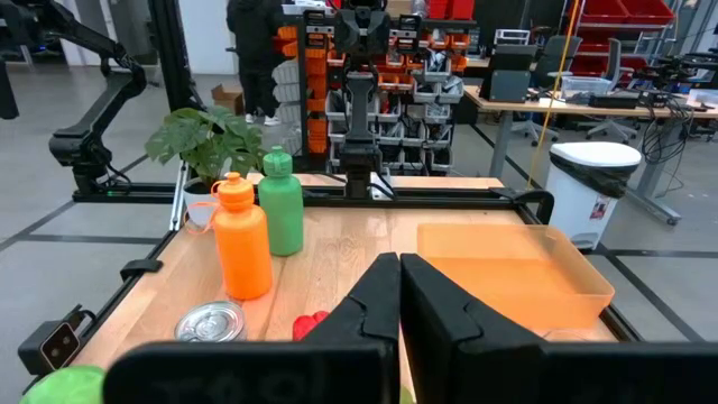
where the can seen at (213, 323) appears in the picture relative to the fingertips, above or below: below
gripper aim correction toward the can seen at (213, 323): 20.2 centimeters to the left / 25.2 centimeters down
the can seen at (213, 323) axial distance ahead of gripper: 28.5 centimeters
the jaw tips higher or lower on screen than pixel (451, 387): higher
